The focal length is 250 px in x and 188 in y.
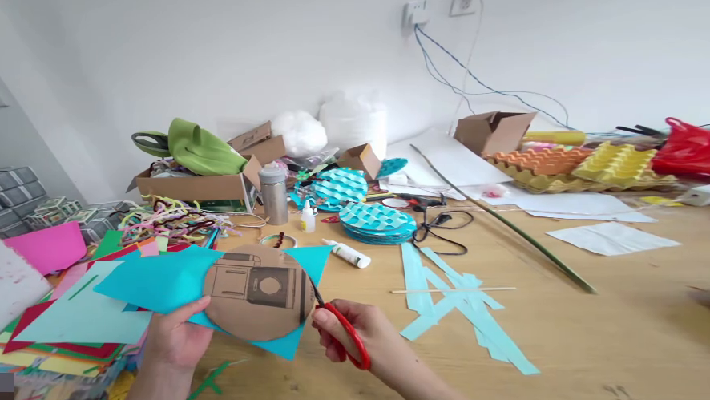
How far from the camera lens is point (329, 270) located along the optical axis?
514 millimetres

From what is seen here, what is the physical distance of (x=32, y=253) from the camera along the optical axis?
378mm

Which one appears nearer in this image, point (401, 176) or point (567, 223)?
point (567, 223)

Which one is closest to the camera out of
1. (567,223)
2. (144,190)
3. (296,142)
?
(144,190)

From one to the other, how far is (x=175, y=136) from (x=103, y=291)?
0.437 meters

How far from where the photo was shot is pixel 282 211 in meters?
0.656

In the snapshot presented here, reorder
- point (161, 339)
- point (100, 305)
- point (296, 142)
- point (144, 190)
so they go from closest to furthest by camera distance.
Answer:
point (161, 339), point (100, 305), point (144, 190), point (296, 142)

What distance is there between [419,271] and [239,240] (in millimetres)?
386

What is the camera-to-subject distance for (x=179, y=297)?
27.0 cm

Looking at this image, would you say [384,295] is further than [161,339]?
Yes

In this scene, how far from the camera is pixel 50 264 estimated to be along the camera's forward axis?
367mm

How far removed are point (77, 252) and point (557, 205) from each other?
1.257 metres

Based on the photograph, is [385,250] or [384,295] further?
[385,250]

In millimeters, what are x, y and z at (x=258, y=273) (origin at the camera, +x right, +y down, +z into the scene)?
(-120, 127, 308)

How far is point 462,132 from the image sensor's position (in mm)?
1187

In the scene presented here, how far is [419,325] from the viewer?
1.428 feet

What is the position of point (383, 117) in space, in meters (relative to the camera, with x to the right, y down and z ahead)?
(0.098, -0.428, 1.089)

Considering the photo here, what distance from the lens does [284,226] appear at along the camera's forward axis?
0.661 m

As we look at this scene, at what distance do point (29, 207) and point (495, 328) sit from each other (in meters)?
1.215

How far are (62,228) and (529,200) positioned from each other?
1.297 metres

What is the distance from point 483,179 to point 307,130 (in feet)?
2.015

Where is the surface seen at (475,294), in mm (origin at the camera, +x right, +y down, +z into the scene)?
(183, 207, 521)

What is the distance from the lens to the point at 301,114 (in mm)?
1021
